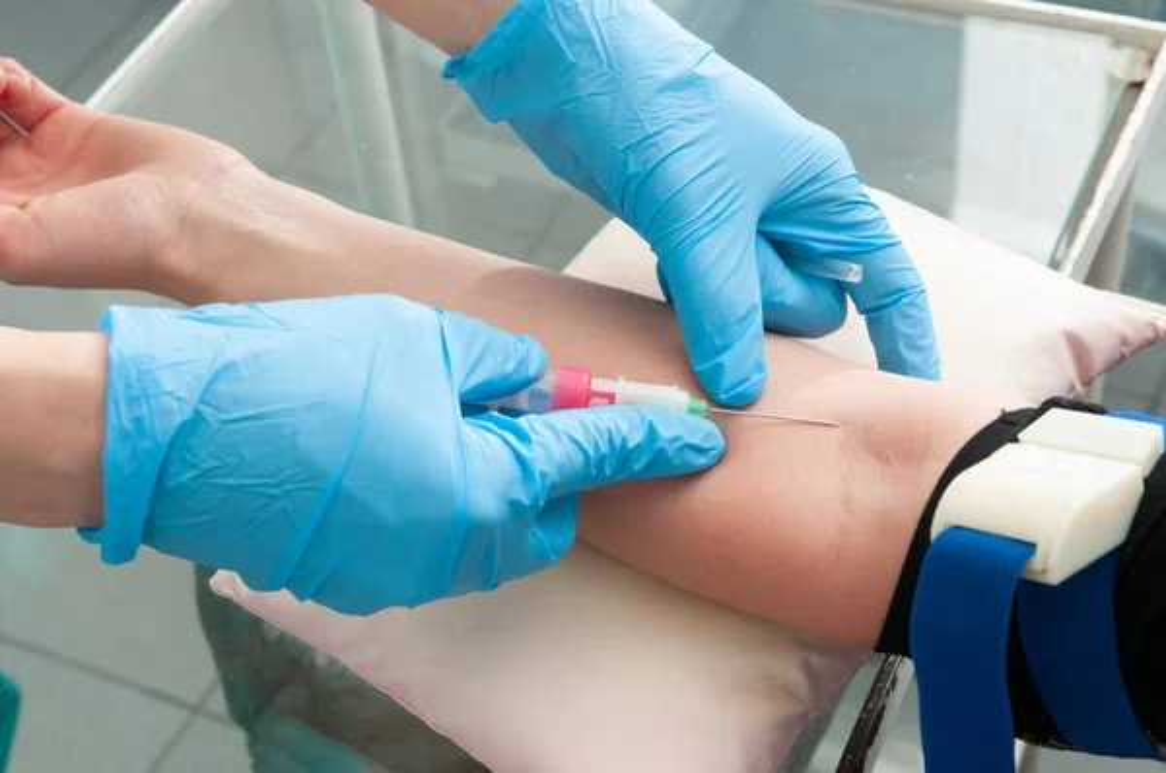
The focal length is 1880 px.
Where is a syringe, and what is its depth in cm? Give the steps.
Location: (618, 395)
Endpoints: (490, 403), (836, 422)
Size in pixels = √((836 - 490)² + (422 - 403)²) = 347 px
True size ≈ 10.4 cm
Depth = focal length × true size / size in pixels = 1880 × 10.4 / 347 = 56.3 cm
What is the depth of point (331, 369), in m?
0.514
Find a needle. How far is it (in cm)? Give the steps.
Location: (774, 416)
Endpoints: (710, 408), (840, 426)
Size in pixels = √((840 - 710)² + (426 - 408)²) = 131 px
True size ≈ 4.0 cm
Depth = focal length × true size / size in pixels = 1880 × 4.0 / 131 = 57.4 cm
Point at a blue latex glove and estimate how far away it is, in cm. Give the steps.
Location: (354, 447)
Endpoints: (109, 430), (710, 465)
Size in pixels = √((710 - 109)² + (465 - 430)²) = 602 px
True size ≈ 16.4 cm
Depth = focal length × true size / size in pixels = 1880 × 16.4 / 602 = 51.2 cm
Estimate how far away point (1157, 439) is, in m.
0.506
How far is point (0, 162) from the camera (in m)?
0.705
